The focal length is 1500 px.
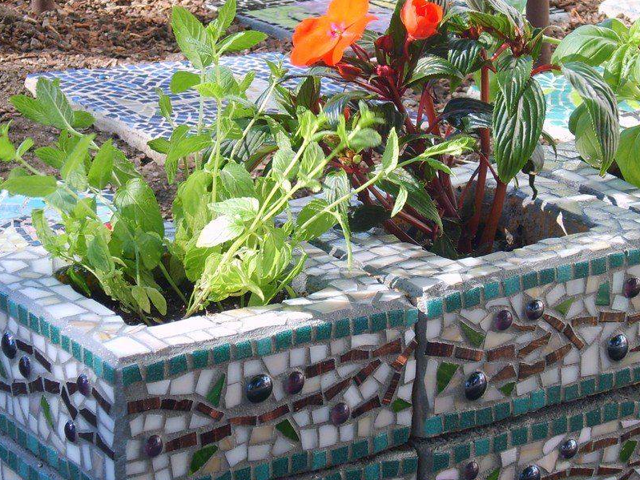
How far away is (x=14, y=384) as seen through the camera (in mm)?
2551

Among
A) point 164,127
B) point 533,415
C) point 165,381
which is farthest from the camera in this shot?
point 164,127

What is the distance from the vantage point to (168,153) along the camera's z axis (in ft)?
8.60

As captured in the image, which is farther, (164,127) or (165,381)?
(164,127)

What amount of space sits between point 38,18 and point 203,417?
435 cm

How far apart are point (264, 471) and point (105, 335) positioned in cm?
35

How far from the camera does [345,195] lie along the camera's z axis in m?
2.48

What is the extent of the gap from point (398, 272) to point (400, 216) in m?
0.28

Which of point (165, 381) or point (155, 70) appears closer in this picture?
point (165, 381)

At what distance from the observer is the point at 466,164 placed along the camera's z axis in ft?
12.2

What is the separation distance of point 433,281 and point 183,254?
0.43 meters

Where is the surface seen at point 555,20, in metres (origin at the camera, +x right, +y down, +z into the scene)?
(1.00, -0.93, 6.30)

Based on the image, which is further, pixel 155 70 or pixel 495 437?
pixel 155 70

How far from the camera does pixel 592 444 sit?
9.10 ft

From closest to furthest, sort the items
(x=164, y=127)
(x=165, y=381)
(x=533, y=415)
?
(x=165, y=381) < (x=533, y=415) < (x=164, y=127)

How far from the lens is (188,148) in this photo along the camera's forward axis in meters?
2.57

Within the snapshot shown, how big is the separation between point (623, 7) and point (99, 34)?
2.24m

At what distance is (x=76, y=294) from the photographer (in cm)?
251

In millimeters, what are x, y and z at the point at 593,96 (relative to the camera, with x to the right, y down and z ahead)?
(492, -258, 2674)

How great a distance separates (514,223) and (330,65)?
61 centimetres

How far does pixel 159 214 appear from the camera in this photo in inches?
102

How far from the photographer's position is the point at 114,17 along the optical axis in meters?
6.58

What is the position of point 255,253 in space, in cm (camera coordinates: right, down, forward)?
(-11, 2, 243)
